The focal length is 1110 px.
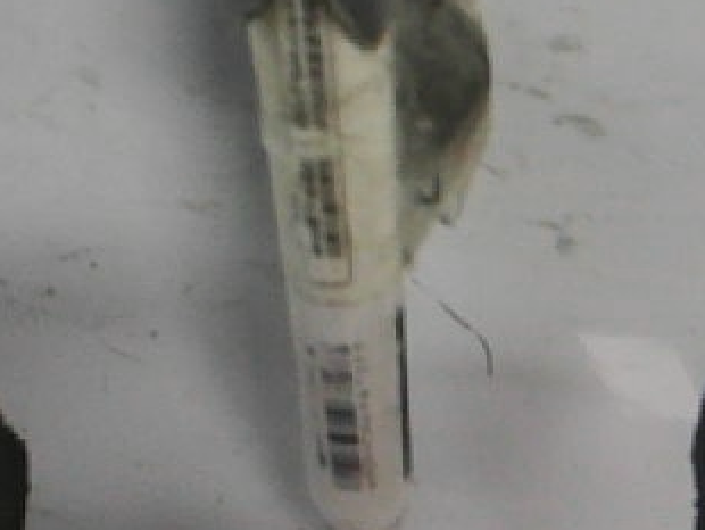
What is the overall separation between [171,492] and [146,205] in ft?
0.18

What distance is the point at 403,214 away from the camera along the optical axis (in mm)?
137

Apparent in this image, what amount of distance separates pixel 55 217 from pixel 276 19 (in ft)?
0.21

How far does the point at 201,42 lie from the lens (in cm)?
14.6

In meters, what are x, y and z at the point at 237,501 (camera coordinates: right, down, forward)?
(-0.019, 0.040, 0.192)

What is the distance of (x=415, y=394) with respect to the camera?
0.577ft

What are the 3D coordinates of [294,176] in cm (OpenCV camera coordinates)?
(-0.7, -1.0, 12.6)

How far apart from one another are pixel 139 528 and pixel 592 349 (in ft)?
0.28

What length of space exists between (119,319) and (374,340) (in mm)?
50

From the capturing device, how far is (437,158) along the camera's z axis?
14.0 cm

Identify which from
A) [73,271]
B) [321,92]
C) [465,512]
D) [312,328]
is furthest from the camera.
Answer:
[465,512]

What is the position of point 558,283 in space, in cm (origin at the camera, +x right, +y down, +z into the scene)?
(3.0, 0.3, 16.3)

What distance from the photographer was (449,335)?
0.555 ft

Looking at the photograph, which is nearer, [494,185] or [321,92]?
[321,92]

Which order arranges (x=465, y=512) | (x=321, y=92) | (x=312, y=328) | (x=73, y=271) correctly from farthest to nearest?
(x=465, y=512)
(x=73, y=271)
(x=312, y=328)
(x=321, y=92)

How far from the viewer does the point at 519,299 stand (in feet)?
0.54

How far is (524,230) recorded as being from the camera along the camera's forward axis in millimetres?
158

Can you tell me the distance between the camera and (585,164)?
152mm

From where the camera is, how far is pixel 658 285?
161 millimetres

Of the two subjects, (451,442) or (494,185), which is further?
(451,442)

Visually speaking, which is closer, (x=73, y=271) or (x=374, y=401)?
(x=374, y=401)
